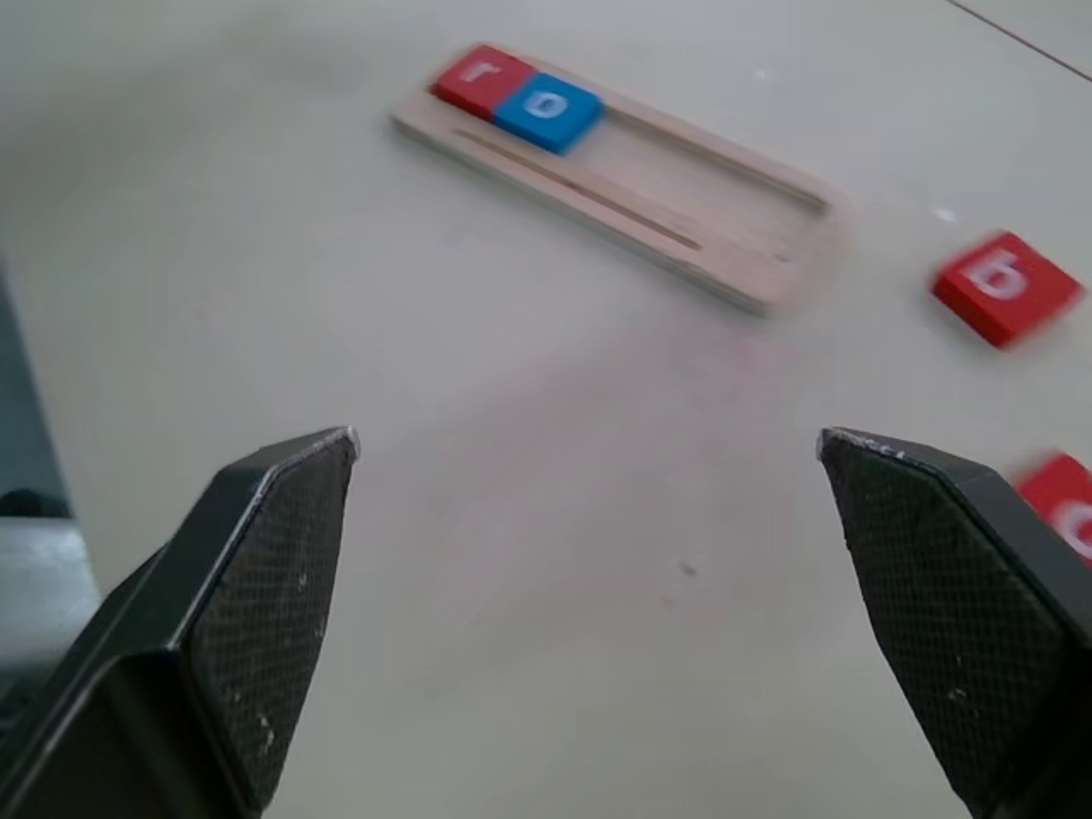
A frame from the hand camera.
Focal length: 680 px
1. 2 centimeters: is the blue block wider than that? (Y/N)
Y.
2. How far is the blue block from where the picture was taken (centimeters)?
25.5 centimeters.
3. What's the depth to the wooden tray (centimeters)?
About 23.4 centimeters from the camera.
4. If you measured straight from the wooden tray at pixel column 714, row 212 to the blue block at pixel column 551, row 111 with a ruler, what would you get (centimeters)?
roughly 7.5 centimeters
